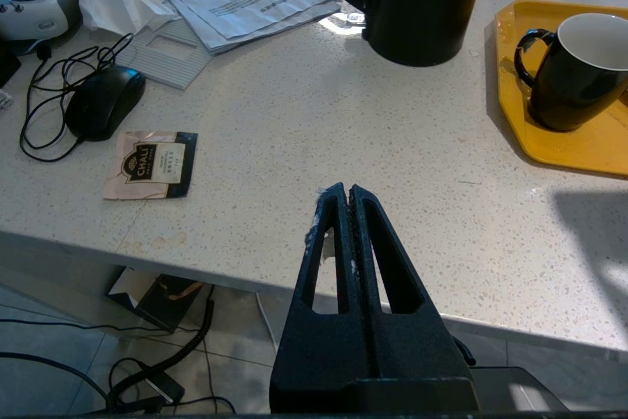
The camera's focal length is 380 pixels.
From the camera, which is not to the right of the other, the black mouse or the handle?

the black mouse

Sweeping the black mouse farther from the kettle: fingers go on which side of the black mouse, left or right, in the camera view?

right

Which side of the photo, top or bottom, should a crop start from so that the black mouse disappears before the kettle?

bottom

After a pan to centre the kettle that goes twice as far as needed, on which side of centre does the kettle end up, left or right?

left

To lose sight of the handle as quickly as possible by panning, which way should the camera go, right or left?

left

